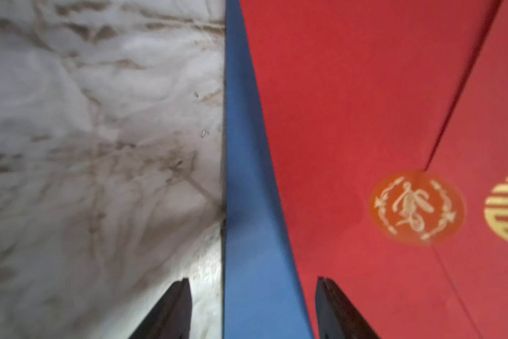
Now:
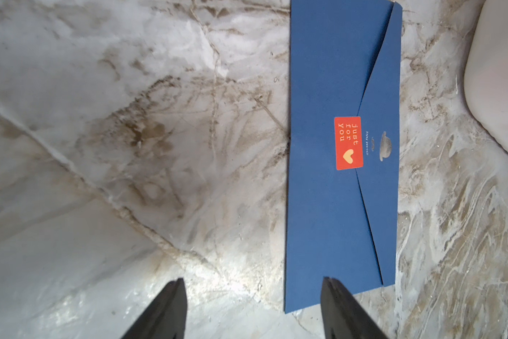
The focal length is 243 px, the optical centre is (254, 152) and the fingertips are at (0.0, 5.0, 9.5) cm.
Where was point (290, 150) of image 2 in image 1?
[227, 230]
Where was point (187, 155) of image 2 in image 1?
[48, 279]
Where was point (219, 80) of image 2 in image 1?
[104, 148]
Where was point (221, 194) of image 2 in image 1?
[118, 319]
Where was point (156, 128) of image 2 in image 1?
out of view
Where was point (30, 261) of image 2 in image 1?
out of view
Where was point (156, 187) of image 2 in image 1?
out of view
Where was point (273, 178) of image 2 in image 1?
[203, 273]
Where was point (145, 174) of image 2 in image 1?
out of view
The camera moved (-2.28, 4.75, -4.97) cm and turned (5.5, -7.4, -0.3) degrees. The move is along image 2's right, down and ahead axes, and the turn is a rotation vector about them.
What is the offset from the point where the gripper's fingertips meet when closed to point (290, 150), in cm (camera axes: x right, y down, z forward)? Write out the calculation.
Match in image 1: (227, 230)
Lens distortion: small
Corrected for the turn = (227, 230) rotated by (-5.5, 7.4, 0.3) degrees = (258, 256)
Shift in y = 256 − 150 = 106 px
Pixels from centre = 256 − 152 = 104 px
Depth = (focal length × move down − pixels from centre × move ahead) / shift = (243 × 4.75 − 104 × (-4.97)) / 106 = (1154.25 − (-516.88)) / 106 = 1671.13 / 106 = 15.8 cm
Right of the camera = (x − centre x) × depth / focal length = (290 − 254) × 15.8 / 243 = 2.3 cm
Down from the camera = (y − centre y) × depth / focal length = (150 − 152) × 15.8 / 243 = -0.1 cm
Offset = (right, down, depth) − fingertips = (2.3, -0.1, 15.8) − (0.0, 5.0, 9.5) = (2.3, -5.1, 6.3) cm
Would closing now pinch that exact spot? no
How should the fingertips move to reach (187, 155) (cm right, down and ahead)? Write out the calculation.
Match in image 1: (48, 279)
Lens distortion: small
Corrected for the turn = (48, 279) rotated by (-5.5, 7.4, 0.3) degrees = (87, 295)
Shift in y = 295 − 155 = 140 px
Pixels from centre = 295 − 152 = 143 px
Depth = (focal length × move down − pixels from centre × move ahead) / shift = (243 × 4.75 − 143 × (-4.97)) / 140 = (1154.25 − (-710.71)) / 140 = 1864.96 / 140 = 13.3 cm
Right of the camera = (x − centre x) × depth / focal length = (187 − 254) × 13.3 / 243 = -3.7 cm
Down from the camera = (y − centre y) × depth / focal length = (155 − 152) × 13.3 / 243 = 0.2 cm
Offset = (right, down, depth) − fingertips = (-3.7, 0.2, 13.3) − (0.0, 5.0, 9.5) = (-3.7, -4.8, 3.8) cm
Would closing now pinch that exact spot? no
